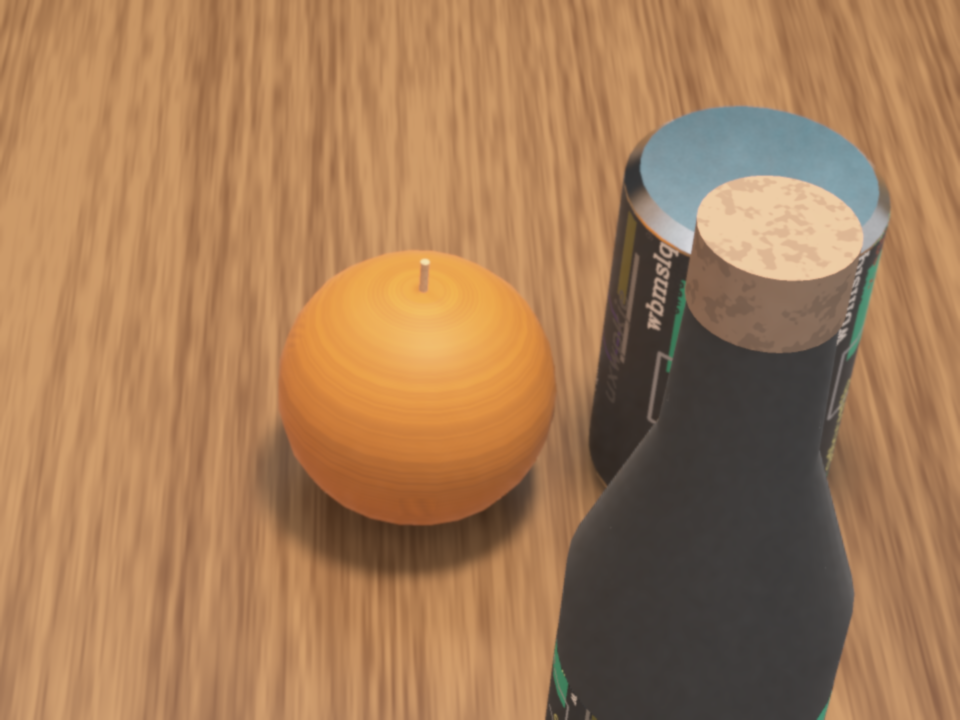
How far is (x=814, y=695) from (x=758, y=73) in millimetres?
429

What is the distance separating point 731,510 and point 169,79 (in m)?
0.444

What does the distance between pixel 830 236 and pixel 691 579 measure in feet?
0.249

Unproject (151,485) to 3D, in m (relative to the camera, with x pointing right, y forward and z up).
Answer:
(-0.098, 0.662, -0.037)

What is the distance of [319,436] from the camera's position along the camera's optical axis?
0.619 metres

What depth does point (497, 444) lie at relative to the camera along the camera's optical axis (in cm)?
61.7

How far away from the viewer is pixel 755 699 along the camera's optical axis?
1.451ft

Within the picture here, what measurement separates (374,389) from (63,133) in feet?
0.764

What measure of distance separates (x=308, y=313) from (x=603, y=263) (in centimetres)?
15.3

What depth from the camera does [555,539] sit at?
25.82 inches

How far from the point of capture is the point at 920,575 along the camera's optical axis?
0.655 meters

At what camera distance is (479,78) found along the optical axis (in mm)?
829

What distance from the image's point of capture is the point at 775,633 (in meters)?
0.436

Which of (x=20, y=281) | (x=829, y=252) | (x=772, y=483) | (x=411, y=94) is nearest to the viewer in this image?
(x=829, y=252)

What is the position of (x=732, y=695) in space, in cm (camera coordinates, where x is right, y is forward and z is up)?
(5.0, 44.0, -6.7)

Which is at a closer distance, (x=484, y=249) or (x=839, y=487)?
(x=839, y=487)

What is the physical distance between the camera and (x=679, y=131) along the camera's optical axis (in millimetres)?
625

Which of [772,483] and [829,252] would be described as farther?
[772,483]

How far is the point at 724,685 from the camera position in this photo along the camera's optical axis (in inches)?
17.26

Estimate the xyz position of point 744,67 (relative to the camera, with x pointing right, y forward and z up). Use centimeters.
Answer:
(10.1, 84.6, 11.1)

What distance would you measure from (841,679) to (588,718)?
0.179m

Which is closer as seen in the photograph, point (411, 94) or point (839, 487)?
point (839, 487)

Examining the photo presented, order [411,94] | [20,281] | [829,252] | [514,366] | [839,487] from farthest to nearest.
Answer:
[411,94] → [20,281] → [839,487] → [514,366] → [829,252]
